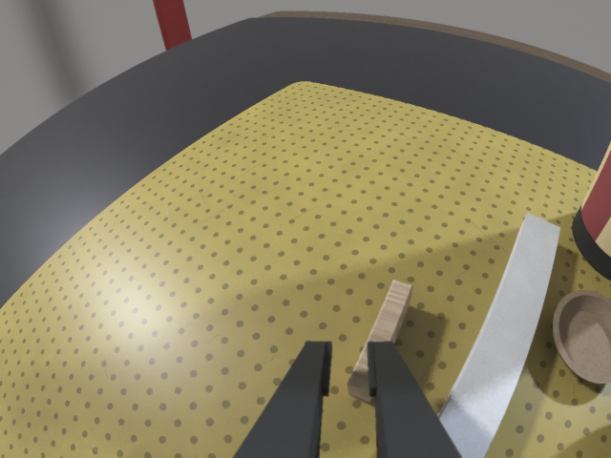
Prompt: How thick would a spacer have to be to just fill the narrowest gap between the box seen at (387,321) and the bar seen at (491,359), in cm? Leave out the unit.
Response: 2.7

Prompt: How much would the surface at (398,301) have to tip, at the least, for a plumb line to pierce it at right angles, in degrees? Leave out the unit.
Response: 0

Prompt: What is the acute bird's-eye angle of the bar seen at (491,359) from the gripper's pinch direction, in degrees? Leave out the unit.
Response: 56

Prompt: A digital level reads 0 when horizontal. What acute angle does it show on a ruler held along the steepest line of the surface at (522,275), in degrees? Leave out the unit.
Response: 0

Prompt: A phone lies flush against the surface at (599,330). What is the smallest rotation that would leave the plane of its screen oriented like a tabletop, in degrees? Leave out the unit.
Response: 0

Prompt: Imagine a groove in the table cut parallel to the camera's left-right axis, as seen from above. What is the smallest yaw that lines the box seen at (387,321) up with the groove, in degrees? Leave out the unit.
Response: 62

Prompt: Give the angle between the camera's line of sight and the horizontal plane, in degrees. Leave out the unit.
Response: 46

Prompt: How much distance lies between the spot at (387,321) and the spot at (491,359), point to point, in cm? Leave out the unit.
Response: 4.5

